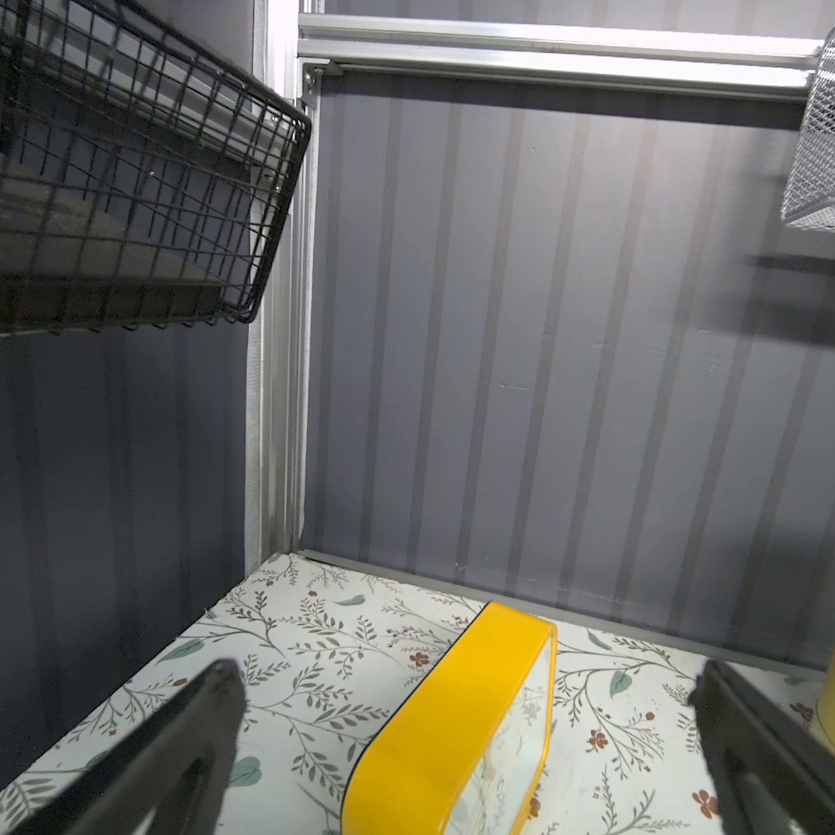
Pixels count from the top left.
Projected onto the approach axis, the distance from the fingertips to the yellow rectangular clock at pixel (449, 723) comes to 6.3 cm.
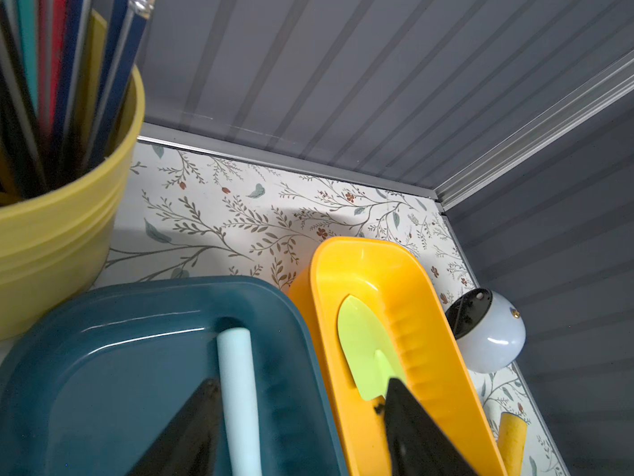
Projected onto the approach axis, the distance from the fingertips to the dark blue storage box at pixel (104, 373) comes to 6.7 cm.
